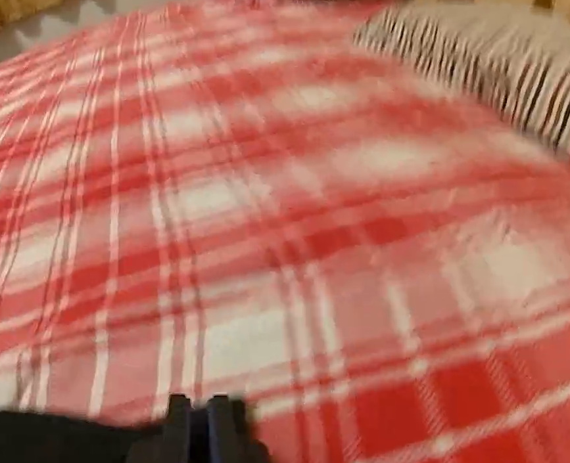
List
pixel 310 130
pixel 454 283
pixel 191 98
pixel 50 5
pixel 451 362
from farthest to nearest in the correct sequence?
pixel 50 5 → pixel 191 98 → pixel 310 130 → pixel 454 283 → pixel 451 362

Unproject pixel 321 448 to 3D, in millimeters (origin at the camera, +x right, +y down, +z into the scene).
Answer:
(19, 91, 155)

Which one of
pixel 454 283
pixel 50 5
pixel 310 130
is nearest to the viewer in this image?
pixel 454 283

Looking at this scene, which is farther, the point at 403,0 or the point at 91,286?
the point at 403,0

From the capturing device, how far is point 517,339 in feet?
0.605

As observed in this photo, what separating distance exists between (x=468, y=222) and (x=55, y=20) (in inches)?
89.56

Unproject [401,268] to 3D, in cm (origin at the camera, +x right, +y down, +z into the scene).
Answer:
(7.1, 2.0, 23.8)

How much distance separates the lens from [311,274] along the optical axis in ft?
0.798

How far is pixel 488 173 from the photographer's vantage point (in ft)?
1.069

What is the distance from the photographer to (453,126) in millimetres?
419

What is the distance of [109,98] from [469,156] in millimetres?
512

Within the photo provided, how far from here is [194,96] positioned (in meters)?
0.525

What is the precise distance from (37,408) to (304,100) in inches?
17.11

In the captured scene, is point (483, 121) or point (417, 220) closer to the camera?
point (417, 220)

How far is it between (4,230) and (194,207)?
0.216 meters

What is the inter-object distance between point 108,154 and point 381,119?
31.3 cm

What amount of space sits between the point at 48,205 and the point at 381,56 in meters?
0.523

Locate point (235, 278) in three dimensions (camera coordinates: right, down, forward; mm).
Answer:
(-31, 29, 249)

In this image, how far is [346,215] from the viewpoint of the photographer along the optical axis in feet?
0.958

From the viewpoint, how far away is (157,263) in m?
0.282

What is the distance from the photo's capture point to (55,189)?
0.398 m

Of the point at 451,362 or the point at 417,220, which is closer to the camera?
the point at 451,362

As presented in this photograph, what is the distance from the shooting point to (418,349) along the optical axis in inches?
7.50
